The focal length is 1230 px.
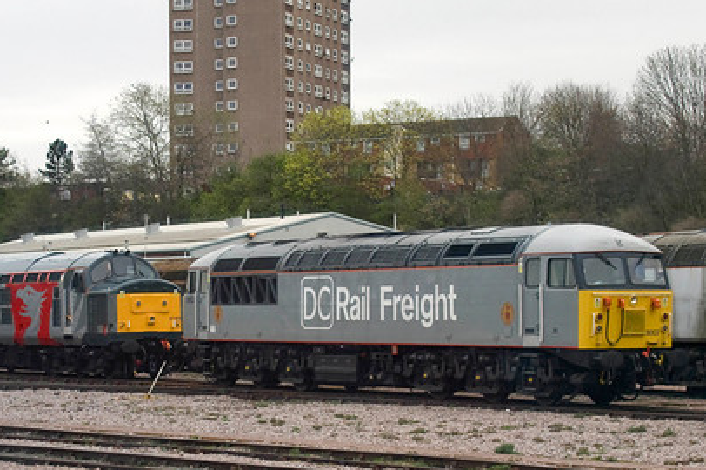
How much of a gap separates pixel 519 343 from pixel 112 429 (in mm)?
8532

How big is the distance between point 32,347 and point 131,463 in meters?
20.9

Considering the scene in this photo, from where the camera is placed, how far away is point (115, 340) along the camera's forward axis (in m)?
34.6

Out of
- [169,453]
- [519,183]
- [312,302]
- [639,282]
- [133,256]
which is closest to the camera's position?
[169,453]

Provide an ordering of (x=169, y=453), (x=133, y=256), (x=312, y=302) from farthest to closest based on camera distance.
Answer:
(x=133, y=256), (x=312, y=302), (x=169, y=453)

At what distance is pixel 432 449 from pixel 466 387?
26.7ft

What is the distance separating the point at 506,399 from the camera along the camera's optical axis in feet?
90.3

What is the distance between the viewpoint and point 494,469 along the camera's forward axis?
1690cm

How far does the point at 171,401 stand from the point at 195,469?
36.5 feet

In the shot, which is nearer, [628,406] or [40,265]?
[628,406]

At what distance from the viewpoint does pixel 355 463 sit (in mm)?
18091

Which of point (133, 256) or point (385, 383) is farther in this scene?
point (133, 256)

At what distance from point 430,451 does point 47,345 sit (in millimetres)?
20694

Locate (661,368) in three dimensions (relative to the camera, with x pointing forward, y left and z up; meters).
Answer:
(28.21, -6.99, -3.02)

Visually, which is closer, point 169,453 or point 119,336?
point 169,453

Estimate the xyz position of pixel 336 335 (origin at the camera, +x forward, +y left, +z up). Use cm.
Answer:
(2954, 40, -240)

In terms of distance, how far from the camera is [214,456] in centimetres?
1904

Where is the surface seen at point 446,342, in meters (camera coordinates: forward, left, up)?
(26.97, -2.03, -2.34)

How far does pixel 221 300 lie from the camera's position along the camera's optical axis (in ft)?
108

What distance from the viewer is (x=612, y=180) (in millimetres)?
62021

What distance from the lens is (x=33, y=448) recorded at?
65.3ft

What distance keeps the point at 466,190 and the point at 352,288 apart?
155ft

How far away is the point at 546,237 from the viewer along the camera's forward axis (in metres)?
25.5
